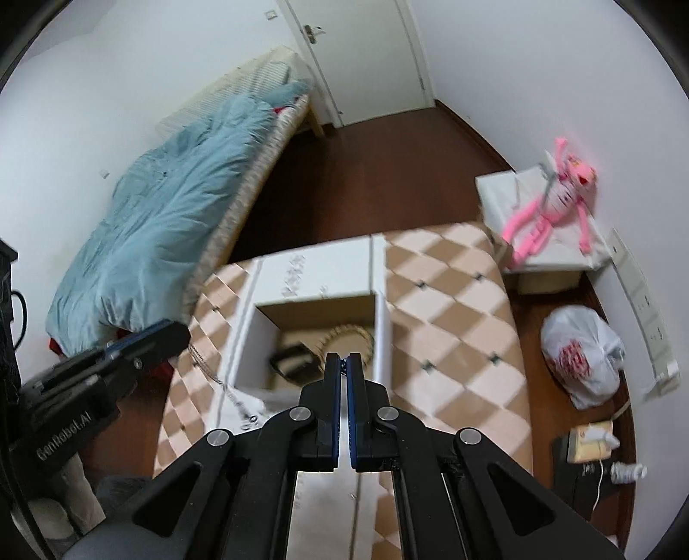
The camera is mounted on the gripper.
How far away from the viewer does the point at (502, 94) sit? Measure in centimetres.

Looks like 73.9 cm.

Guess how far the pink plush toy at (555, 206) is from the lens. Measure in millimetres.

Estimated at 552 mm.

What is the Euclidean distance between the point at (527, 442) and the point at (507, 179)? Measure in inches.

About 34.0 in apart.

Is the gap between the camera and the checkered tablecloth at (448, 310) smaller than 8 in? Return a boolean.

False

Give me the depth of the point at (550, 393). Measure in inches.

About 20.9 in from the camera.

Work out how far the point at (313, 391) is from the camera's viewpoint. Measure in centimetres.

Maybe 9.6 cm.

